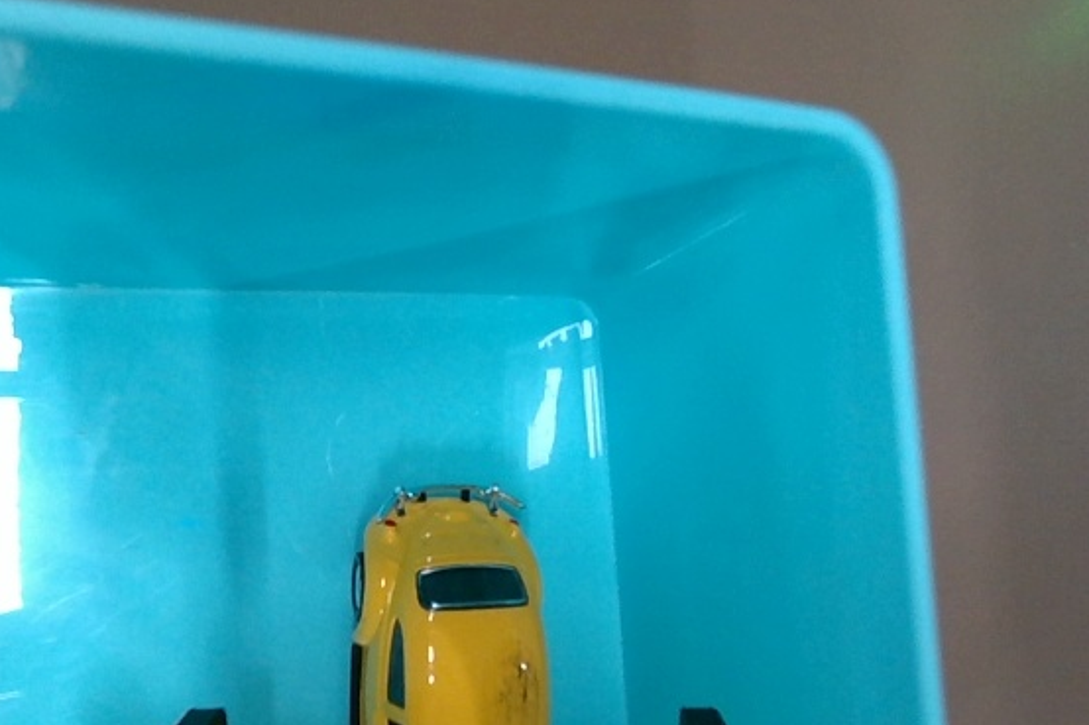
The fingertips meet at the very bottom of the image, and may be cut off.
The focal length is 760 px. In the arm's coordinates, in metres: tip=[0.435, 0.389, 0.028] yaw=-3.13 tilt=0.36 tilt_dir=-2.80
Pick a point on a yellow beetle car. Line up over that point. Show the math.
Yellow beetle car: at (451, 672)
Going straight down, the gripper lands at: (455, 722)
Gap right in the image ≈ -0.003 m
Gap up in the image ≈ 0.012 m
Image right, in the arm's axes = (cos(yaw), sin(yaw)) = (cos(-3.13), sin(-3.13)) = (-1.000, -0.012)
Image up, in the arm's axes = (-sin(yaw), cos(yaw)) = (0.012, -1.000)
Move = gap right * image right + gap up * image up = -0.003 * (-1.000, -0.012) + 0.012 * (0.012, -1.000) = (0.003, -0.012) m
Goal = tip + move = (0.435, 0.389) + (0.003, -0.012) = (0.438, 0.377) m
Length of the move = sqrt(0.003^2 + (-0.012)^2) = 0.012 m
Already lined up (within 0.02 m)? 0.012 < 0.02, so yes
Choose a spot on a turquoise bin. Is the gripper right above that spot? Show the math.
Turquoise bin: at (215, 283)
Going straight down, the gripper lands at: (455, 722)
Gap right in the image ≈ -0.049 m
Gap up in the image ≈ 0.100 m
Image right, in the arm's axes = (cos(yaw), sin(yaw)) = (cos(-3.13), sin(-3.13)) = (-1.000, -0.012)
Image up, in the arm's axes = (-sin(yaw), cos(yaw)) = (0.012, -1.000)
Move = gap right * image right + gap up * image up = -0.049 * (-1.000, -0.012) + 0.100 * (0.012, -1.000) = (0.050, -0.099) m
Goal = tip + move = (0.435, 0.389) + (0.050, -0.099) = (0.485, 0.290) m
Length of the move = sqrt(0.050^2 + (-0.099)^2) = 0.111 m
Lined up (within 0.02 m)? 0.111 >= 0.02, so no
